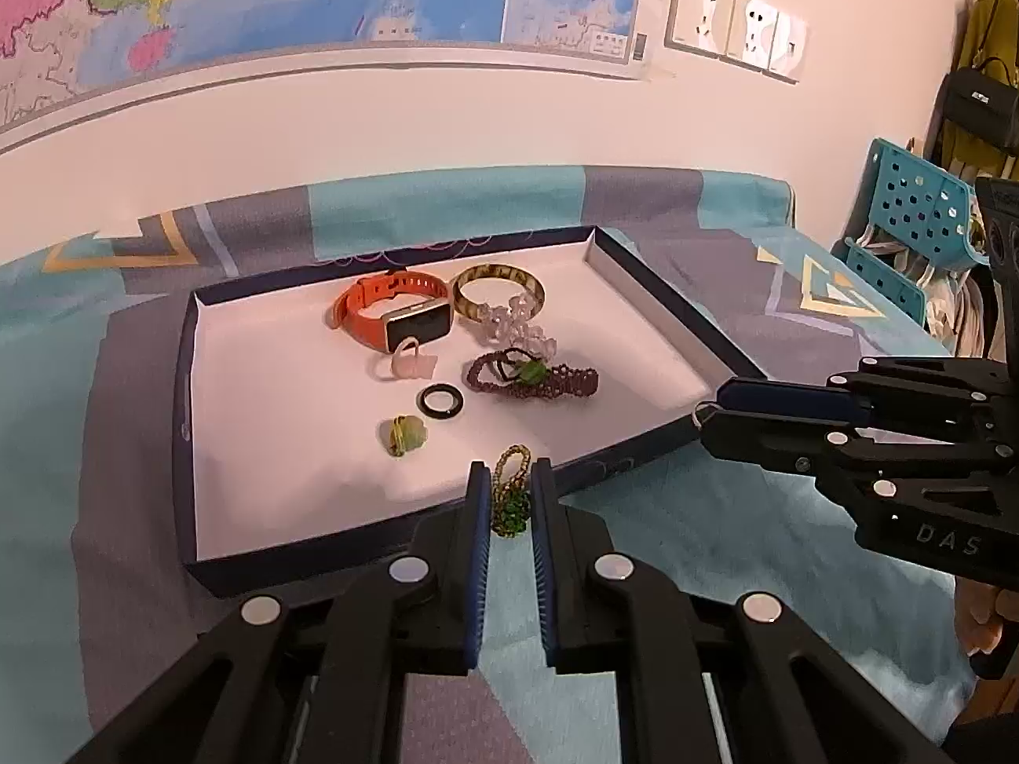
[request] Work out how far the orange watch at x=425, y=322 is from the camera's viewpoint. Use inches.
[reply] About 10.7 in
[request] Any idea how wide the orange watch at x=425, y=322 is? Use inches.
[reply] About 2.9 in
